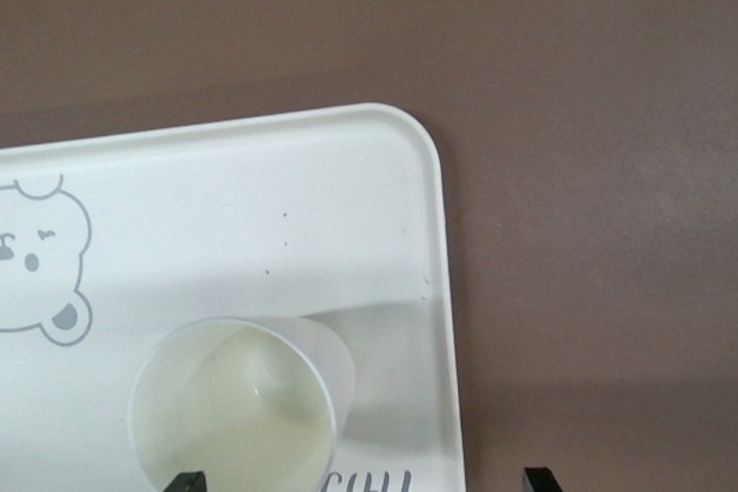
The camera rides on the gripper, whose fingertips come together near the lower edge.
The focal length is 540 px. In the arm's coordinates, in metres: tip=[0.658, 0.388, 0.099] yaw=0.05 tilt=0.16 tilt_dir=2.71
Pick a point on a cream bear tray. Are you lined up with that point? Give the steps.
Cream bear tray: at (300, 200)
Spot straight below the gripper: (405, 398)
Gap right in the picture ≈ -0.050 m
Gap up in the picture ≈ 0.098 m
Picture right, in the arm's axes = (cos(yaw), sin(yaw)) = (cos(0.05), sin(0.05)) = (0.999, 0.050)
Picture up, in the arm's axes = (-sin(yaw), cos(yaw)) = (-0.050, 0.999)
Move = gap right * picture right + gap up * picture up = -0.050 * (0.999, 0.050) + 0.098 * (-0.050, 0.999) = (-0.055, 0.095) m
Goal = tip + move = (0.658, 0.388) + (-0.055, 0.095) = (0.603, 0.483) m
Distance to move = sqrt((-0.055)^2 + 0.095^2) = 0.110 m
Lined up (within 0.02 m)? 0.110 >= 0.02, so no
